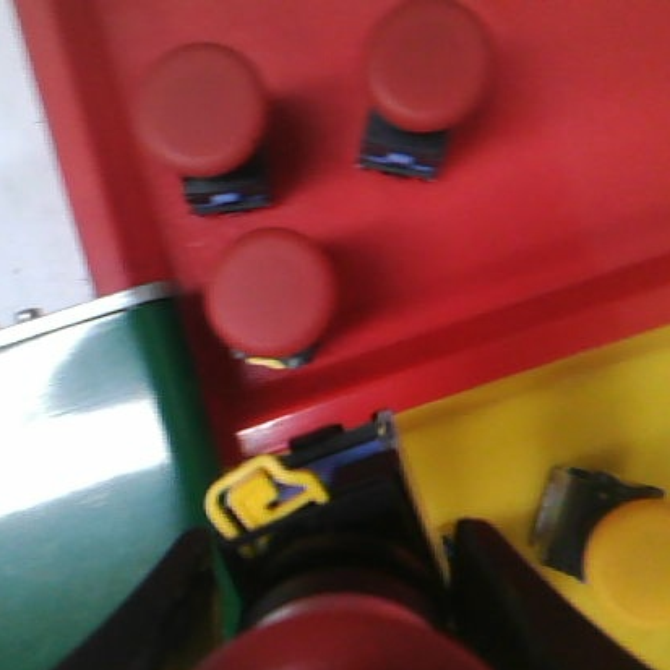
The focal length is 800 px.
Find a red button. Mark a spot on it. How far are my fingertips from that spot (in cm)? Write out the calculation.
Where the fingertips would meet: at (349, 589), depth: about 11.7 cm
Red button: at (429, 47), depth: about 23.7 cm
Forward = object depth - fingertip depth = 23.7 - 11.7 = 12.0 cm
Right of the fingertips: about 2.7 cm
Down from the fingertips: about -12.7 cm
Total distance = sqrt(forward^2 + right^2 + down^2) = sqrt(12.0^2 + 2.7^2 + (-12.7)^2) = 17.7 cm
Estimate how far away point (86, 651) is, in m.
0.082
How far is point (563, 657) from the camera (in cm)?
7.8
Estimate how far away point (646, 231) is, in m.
0.307
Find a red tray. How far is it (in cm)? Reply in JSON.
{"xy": [649, 174], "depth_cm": 30.7}
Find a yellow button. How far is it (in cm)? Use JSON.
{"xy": [649, 558], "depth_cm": 23.5}
